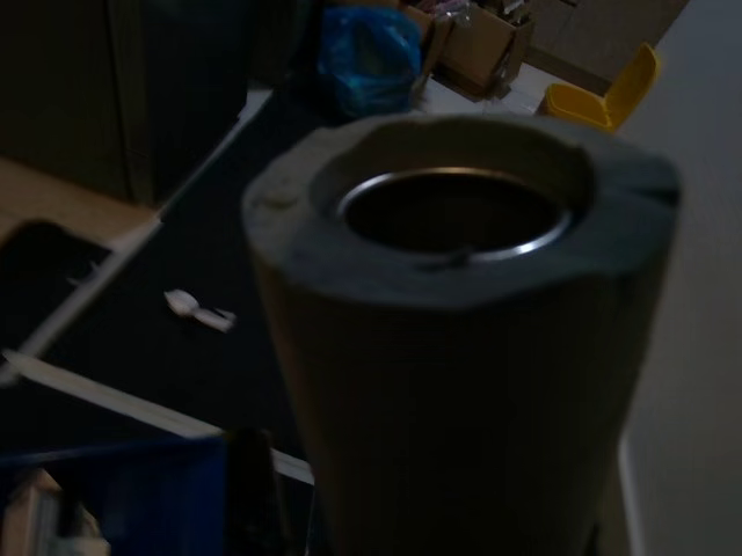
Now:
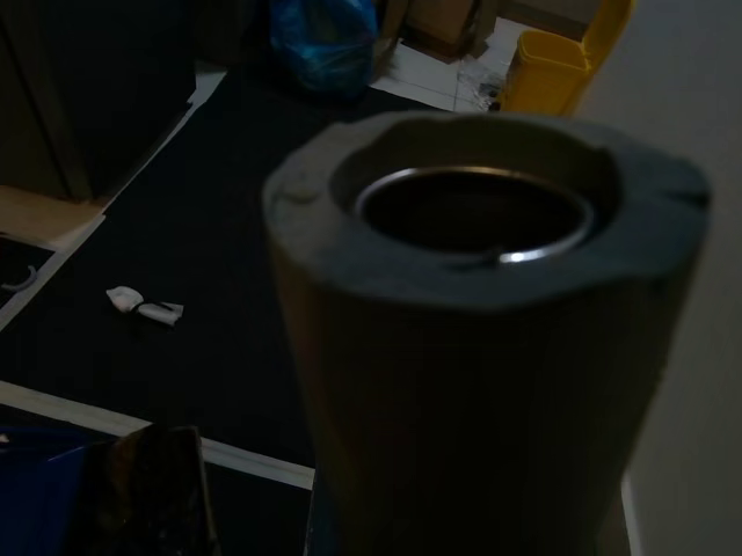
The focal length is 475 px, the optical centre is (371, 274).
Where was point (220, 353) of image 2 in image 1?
[266, 362]
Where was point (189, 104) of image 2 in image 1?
[237, 119]
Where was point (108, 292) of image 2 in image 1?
[165, 294]
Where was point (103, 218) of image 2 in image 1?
[158, 223]
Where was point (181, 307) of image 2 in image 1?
[233, 315]
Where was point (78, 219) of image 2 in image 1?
[135, 222]
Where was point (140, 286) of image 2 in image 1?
[195, 291]
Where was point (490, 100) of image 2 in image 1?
hidden
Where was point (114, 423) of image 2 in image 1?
[168, 419]
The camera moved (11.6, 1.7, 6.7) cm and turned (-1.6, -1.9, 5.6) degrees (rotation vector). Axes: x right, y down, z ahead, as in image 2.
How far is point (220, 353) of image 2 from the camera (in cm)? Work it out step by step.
In image 1: (266, 362)
Lens distortion: small
Corrected for the turn = (266, 362) rotated by (1.6, 1.9, -5.6) degrees = (291, 357)
Disparity in x = 291 − 220 = 71 px
Pixels from centre = 291 − 371 = -80 px
Depth = (focal length × move right − pixels from centre × move ahead) ÷ disparity = (475 × 11.6 − (-80) × 6.7) ÷ 71 = (5510 − (-536)) ÷ 71 = 6046 ÷ 71 = 85.2 cm
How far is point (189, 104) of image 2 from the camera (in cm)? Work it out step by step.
In image 1: (237, 119)
Lens distortion: small
Corrected for the turn = (237, 119) rotated by (1.6, 1.9, -5.6) degrees = (238, 119)
Disparity in x = 238 − 189 = 49 px
Pixels from centre = 238 − 371 = -133 px
Depth = (focal length × move right − pixels from centre × move ahead) ÷ disparity = (475 × 11.6 − (-133) × 6.7) ÷ 49 = (5510 − (-891.1)) ÷ 49 = 6401.1 ÷ 49 = 130.6 cm
